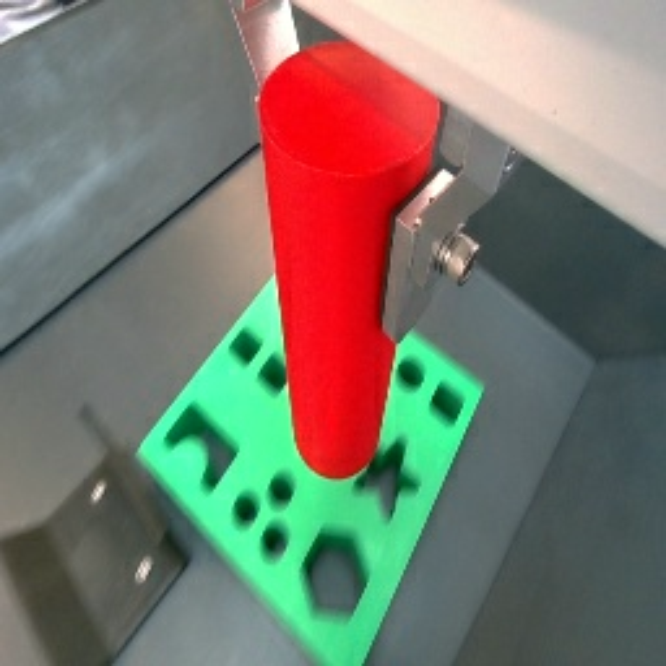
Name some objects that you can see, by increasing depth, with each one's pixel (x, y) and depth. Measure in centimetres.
- dark metal bracket: [87, 576]; 35.4 cm
- green shape sorting board: [225, 451]; 40.6 cm

